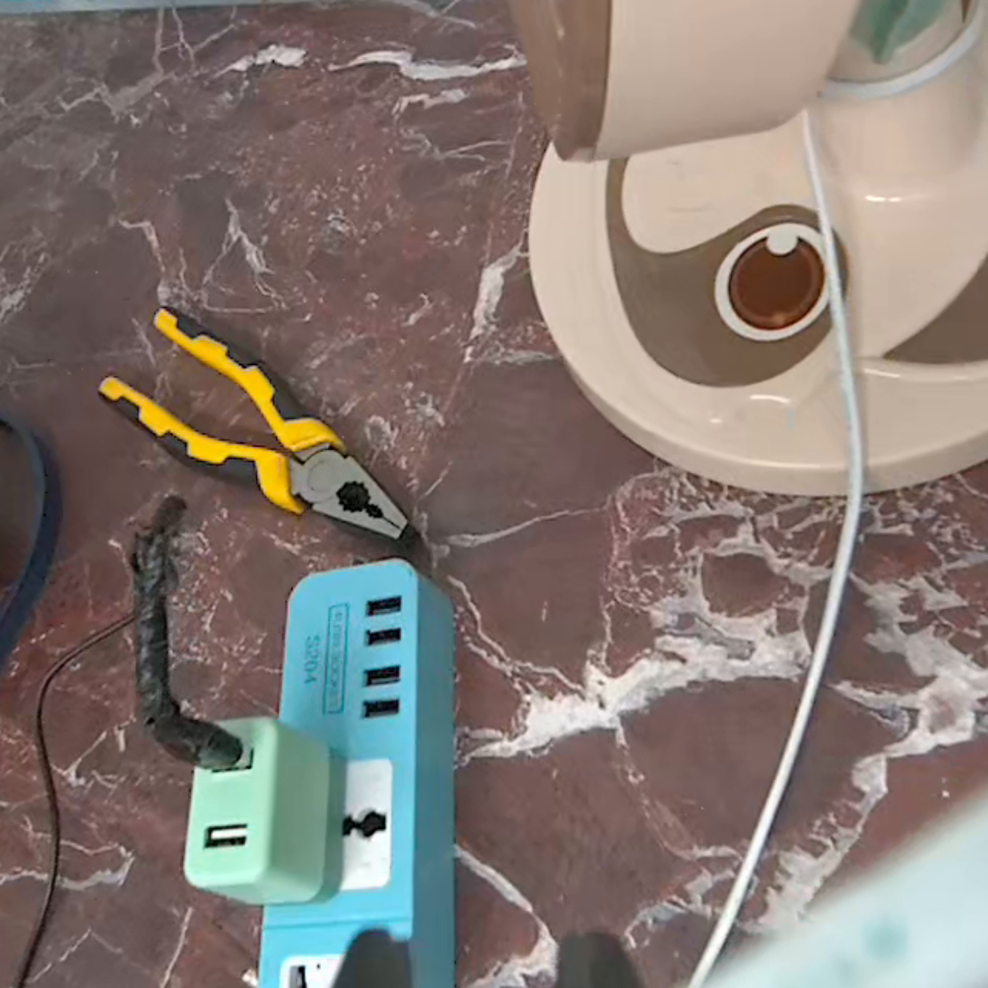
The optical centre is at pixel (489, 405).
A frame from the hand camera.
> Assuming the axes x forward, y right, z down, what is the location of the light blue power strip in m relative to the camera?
[0.338, -0.036, 0.081]
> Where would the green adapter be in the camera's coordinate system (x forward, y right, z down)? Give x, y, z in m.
[0.273, -0.057, 0.110]
